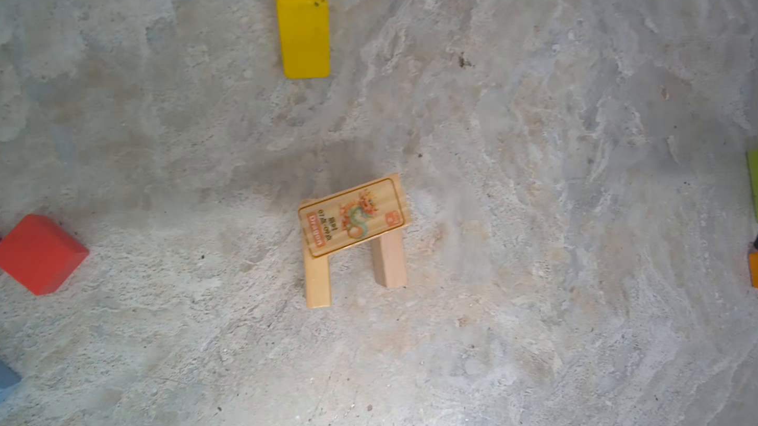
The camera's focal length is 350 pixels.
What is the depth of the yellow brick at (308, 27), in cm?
21.0
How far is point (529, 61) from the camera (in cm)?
26.0
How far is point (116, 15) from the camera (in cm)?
20.8
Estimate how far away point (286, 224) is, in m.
0.230
